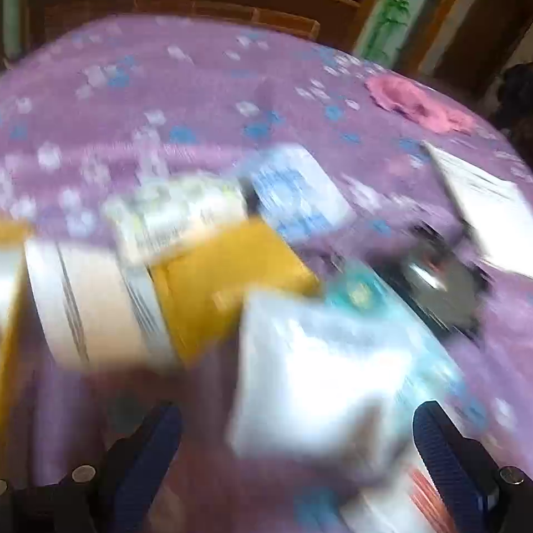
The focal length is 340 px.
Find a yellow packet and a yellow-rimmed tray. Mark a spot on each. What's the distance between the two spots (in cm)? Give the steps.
Yellow packet: pixel (225, 283), depth ≈ 15.9 cm
Yellow-rimmed tray: pixel (9, 316), depth ≈ 10.1 cm
Offset in the image plane ≈ 8.3 cm
Depth offset = 15.9 − 10.1 = 5.8 cm
Total distance = √(offset in the image plane² + depth offset²) = √(8.3² + 5.8²) = 10.1 cm
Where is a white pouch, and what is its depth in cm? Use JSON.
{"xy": [314, 371], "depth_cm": 13.8}
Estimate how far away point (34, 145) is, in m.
0.20
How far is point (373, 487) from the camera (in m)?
0.15
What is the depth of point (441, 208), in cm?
30.4
